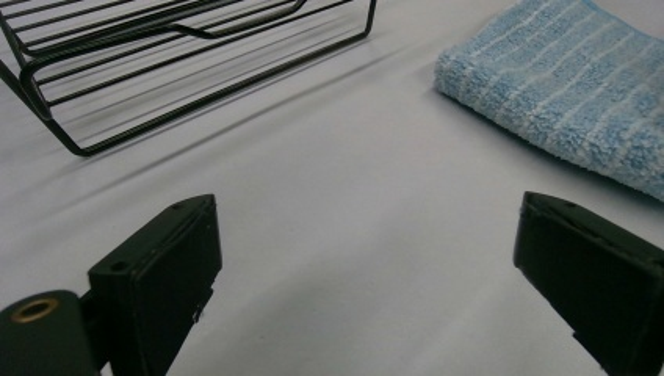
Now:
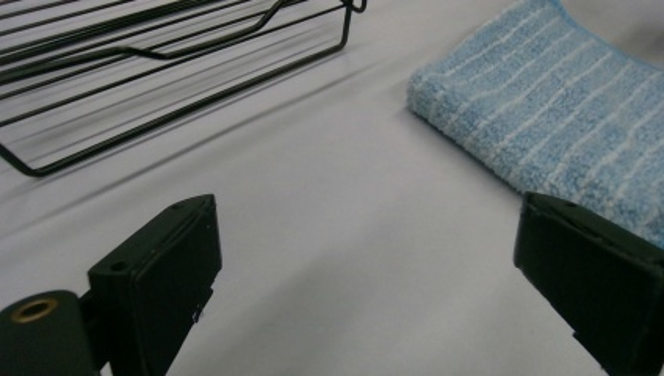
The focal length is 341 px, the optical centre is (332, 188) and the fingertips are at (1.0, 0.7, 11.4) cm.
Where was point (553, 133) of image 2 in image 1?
[585, 101]
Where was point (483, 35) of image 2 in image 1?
[506, 18]
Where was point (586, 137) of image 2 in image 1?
[618, 105]
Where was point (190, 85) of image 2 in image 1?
[223, 71]
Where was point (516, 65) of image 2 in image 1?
[539, 45]
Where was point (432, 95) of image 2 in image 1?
[461, 72]
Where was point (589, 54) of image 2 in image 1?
[611, 34]
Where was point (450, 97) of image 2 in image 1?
[479, 72]
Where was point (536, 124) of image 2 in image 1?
[567, 94]
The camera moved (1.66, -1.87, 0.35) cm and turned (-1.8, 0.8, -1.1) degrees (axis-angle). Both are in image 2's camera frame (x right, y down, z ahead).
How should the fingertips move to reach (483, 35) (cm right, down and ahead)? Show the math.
Same point in image 1: (506, 18)
Lens distortion: small
With the camera's turn undone = (506, 18) rotated by (1.8, -0.8, 1.1) degrees = (506, 9)
Disparity in y = 9 - 35 = -26 px
Pixels from centre = 9 - 188 = -179 px
Depth = (focal length * move down - pixels from centre * move ahead) / disparity = (341 * (-1.87) - (-179) * 0.35) / (-26) = (-637.67 - (-62.65)) / (-26) = -575.02 / (-26) = 22.1 cm
Right of the camera = (x - centre x) * depth / focal length = (483 - 332) * 22.1 / 341 = 9.8 cm
Down from the camera = (y - centre y) * depth / focal length = (35 - 188) * 22.1 / 341 = -9.9 cm
From the fingertips = (right, down, depth) - fingertips = (9.8, -9.9, 22.1) - (1.0, 0.7, 11.4) = (8.8, -10.6, 10.7) cm
Between the fingers? no
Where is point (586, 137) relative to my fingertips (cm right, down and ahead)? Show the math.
Same point in image 1: (618, 105)
Lens distortion: small
With the camera's turn undone = (618, 105) rotated by (1.8, -0.8, 1.1) degrees = (614, 100)
Disparity in y = 100 - 137 = -37 px
Pixels from centre = 100 - 188 = -88 px
Depth = (focal length * move down - pixels from centre * move ahead) / disparity = (341 * (-1.87) - (-88) * 0.35) / (-37) = (-637.67 - (-30.8)) / (-37) = -606.87 / (-37) = 16.4 cm
Right of the camera ~ 12.4 cm
Down from the camera ~ -2.5 cm
From the fingertips = (right, down, depth) - fingertips = (12.4, -2.5, 16.4) - (1.0, 0.7, 11.4) = (11.4, -3.2, 5.0) cm
Between the fingers? no
